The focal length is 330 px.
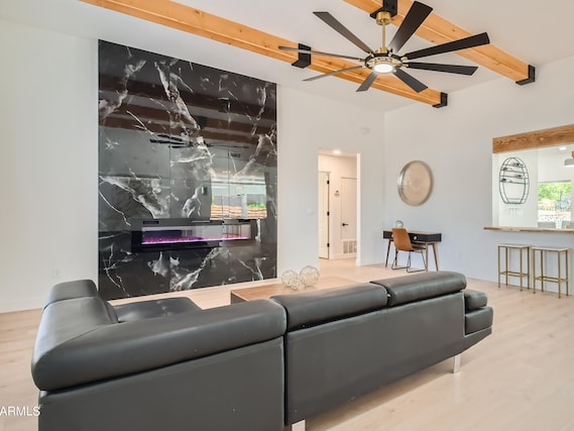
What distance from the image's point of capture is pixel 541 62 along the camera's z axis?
4.74 meters

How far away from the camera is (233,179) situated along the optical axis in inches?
206

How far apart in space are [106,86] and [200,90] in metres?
1.23

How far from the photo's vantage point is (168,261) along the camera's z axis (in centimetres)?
470

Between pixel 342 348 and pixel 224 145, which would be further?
pixel 224 145

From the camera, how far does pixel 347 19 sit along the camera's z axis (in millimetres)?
3714

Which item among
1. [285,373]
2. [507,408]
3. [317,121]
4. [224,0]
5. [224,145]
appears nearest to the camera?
[285,373]

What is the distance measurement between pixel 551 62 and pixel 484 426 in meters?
5.22

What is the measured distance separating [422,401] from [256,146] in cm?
435

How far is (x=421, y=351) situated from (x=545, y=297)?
3575 millimetres

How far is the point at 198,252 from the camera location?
4948 millimetres

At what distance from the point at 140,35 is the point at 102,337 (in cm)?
410

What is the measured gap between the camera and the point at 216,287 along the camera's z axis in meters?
5.07

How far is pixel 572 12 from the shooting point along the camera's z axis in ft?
11.6

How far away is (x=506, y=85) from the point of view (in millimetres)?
5271

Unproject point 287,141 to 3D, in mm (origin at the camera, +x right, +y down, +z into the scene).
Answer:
(2, -1307, 5938)

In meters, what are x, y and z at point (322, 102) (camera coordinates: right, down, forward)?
(0.67, -2.15, 6.36)

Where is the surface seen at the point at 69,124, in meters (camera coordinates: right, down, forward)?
(-2.67, -1.11, 4.13)

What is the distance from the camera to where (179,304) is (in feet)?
8.59

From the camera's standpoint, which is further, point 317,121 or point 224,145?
point 317,121

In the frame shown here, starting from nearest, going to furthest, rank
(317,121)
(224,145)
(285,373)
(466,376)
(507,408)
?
(285,373) → (507,408) → (466,376) → (224,145) → (317,121)

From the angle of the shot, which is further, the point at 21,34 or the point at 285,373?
the point at 21,34

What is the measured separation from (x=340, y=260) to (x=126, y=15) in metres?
6.06
